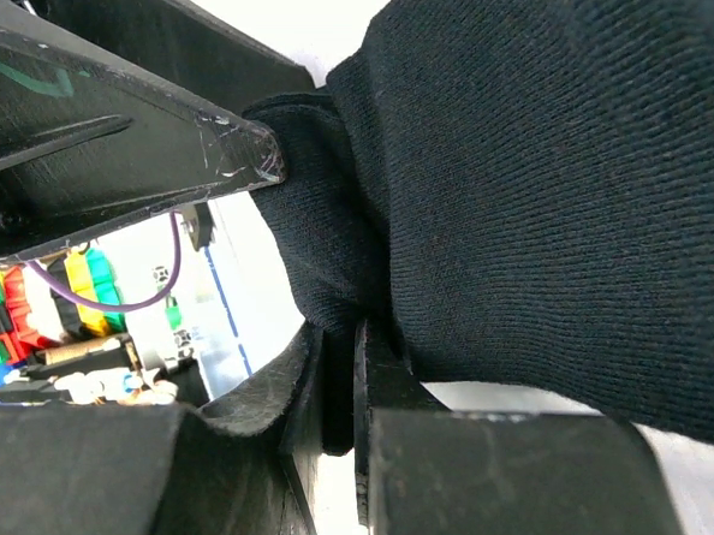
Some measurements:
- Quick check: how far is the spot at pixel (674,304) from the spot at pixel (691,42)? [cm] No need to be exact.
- 3 centimetres
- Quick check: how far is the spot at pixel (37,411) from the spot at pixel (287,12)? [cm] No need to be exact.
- 15 centimetres
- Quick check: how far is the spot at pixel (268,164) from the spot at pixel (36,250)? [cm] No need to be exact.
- 6 centimetres
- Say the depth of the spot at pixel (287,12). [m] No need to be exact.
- 0.15 metres
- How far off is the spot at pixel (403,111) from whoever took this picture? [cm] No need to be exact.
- 10 centimetres
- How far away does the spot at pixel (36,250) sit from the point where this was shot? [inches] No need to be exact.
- 5 inches
